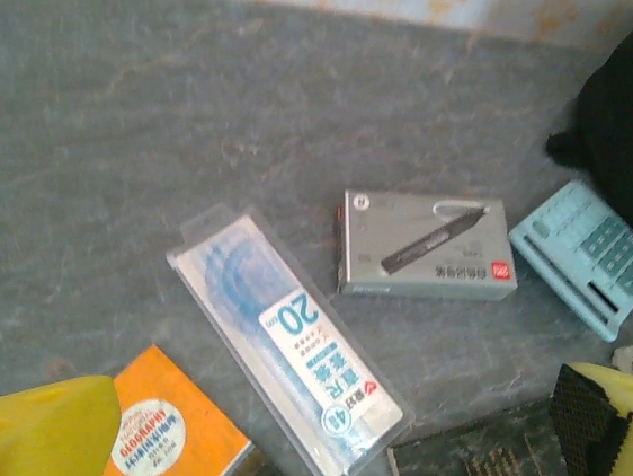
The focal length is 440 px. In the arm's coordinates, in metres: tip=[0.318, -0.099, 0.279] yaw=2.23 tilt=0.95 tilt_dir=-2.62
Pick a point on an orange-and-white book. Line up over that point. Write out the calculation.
Orange-and-white book: at (166, 437)
Going straight down, the gripper lands at: (271, 436)
Error right in the picture ≈ -0.075 m
Error up in the picture ≈ -0.002 m
Picture right, in the arm's axes = (cos(yaw), sin(yaw)) = (cos(2.23), sin(2.23)) = (-0.612, 0.790)
Picture up, in the arm's axes = (-sin(yaw), cos(yaw)) = (-0.790, -0.612)
Move = error right · picture right + error up · picture up = -0.075 · (-0.612, 0.790) + (-0.002) · (-0.790, -0.612) = (0.047, -0.058) m
Target = tip + move = (0.318, -0.099) + (0.047, -0.058) = (0.365, -0.157) m
Length of the move = √(0.047² + (-0.058)²) = 0.075 m
Lined up already (within 0.02 m)? 0.075 ≥ 0.02, so no
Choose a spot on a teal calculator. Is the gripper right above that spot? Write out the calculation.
Teal calculator: at (582, 256)
Going straight down, the gripper lands at: (271, 436)
Error right in the picture ≈ 0.274 m
Error up in the picture ≈ 0.148 m
Picture right, in the arm's axes = (cos(yaw), sin(yaw)) = (cos(2.23), sin(2.23)) = (-0.612, 0.790)
Picture up, in the arm's axes = (-sin(yaw), cos(yaw)) = (-0.790, -0.612)
Move = error right · picture right + error up · picture up = 0.274 · (-0.612, 0.790) + 0.148 · (-0.790, -0.612) = (-0.285, 0.126) m
Target = tip + move = (0.318, -0.099) + (-0.285, 0.126) = (0.033, 0.027) m
Length of the move = √((-0.285)² + 0.126²) = 0.312 m
Lined up (within 0.02 m)? 0.312 ≥ 0.02, so no
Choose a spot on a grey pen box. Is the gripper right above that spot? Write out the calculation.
Grey pen box: at (425, 245)
Going straight down, the gripper lands at: (271, 436)
Error right in the picture ≈ 0.118 m
Error up in the picture ≈ 0.145 m
Picture right, in the arm's axes = (cos(yaw), sin(yaw)) = (cos(2.23), sin(2.23)) = (-0.612, 0.790)
Picture up, in the arm's axes = (-sin(yaw), cos(yaw)) = (-0.790, -0.612)
Move = error right · picture right + error up · picture up = 0.118 · (-0.612, 0.790) + 0.145 · (-0.790, -0.612) = (-0.187, 0.004) m
Target = tip + move = (0.318, -0.099) + (-0.187, 0.004) = (0.131, -0.095) m
Length of the move = √((-0.187)² + 0.004²) = 0.187 m
Lined up (within 0.02 m)? 0.187 ≥ 0.02, so no
